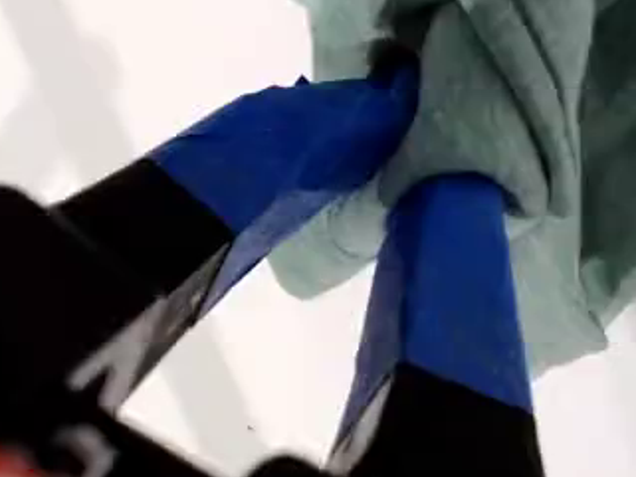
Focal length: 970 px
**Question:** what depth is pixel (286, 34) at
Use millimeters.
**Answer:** Roughly 287 mm.

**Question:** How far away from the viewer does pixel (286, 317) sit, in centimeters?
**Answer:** Maybe 30.7 cm.

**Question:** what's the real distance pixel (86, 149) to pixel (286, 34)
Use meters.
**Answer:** I'd say 0.101 m.

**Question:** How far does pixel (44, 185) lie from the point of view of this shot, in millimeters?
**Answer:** 370 mm or so.

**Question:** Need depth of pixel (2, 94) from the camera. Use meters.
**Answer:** Roughly 0.371 m from the viewpoint.

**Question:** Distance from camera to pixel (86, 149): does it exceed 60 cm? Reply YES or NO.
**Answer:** NO

